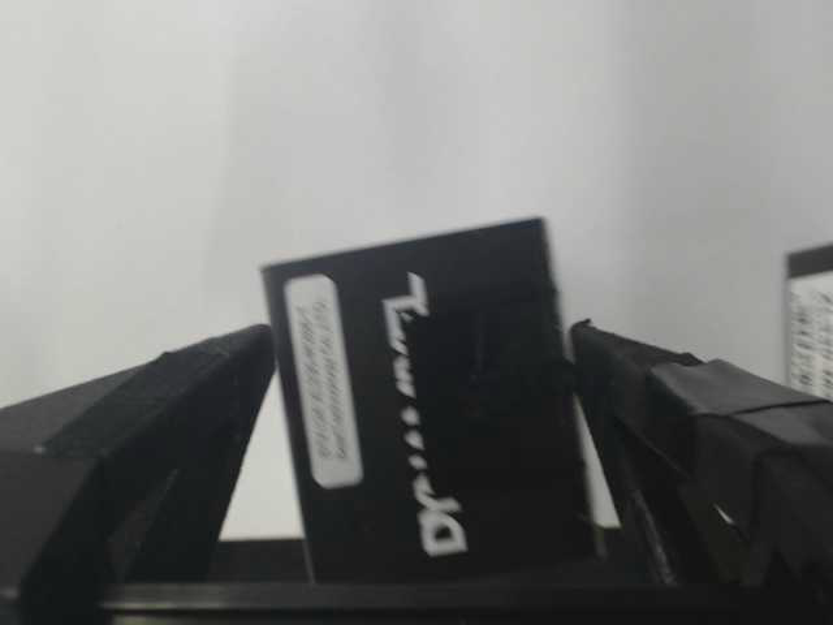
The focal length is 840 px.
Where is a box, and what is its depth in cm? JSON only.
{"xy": [430, 405], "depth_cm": 14.7}
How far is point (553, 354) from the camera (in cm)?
14.6
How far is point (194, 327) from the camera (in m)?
0.209
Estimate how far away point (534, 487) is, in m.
0.146
